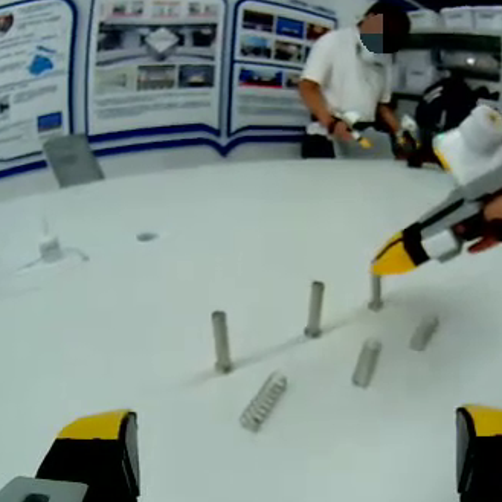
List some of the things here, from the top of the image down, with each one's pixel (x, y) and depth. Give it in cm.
1. white storage box: [460, 19]; 171.2 cm
2. white storage box: [423, 20]; 194.4 cm
3. white storage box: [417, 70]; 231.5 cm
4. gray chair: [70, 157]; 120.8 cm
5. metal cylinder post: [376, 304]; 36.2 cm
6. metal cylinder post: [313, 330]; 31.3 cm
7. metal cylinder post: [223, 363]; 26.0 cm
8. metal cylinder post: [363, 373]; 26.2 cm
9. metal spring: [264, 402]; 23.2 cm

